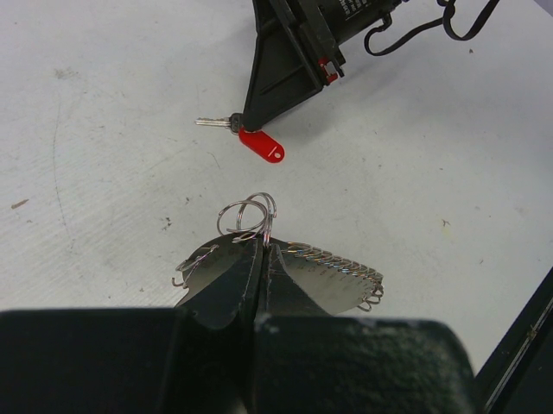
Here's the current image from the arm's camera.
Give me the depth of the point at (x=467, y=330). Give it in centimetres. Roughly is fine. 30 cm or so.
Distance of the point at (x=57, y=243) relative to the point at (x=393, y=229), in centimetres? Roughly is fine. Best guess: 29 cm.
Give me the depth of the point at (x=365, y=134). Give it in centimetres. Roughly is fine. That's 35 cm.
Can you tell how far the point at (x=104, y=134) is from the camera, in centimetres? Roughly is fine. It's 30 cm away.
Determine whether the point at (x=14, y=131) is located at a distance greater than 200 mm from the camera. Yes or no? Yes.
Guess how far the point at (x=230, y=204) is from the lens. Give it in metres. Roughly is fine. Roughly 0.30 m from the viewpoint.
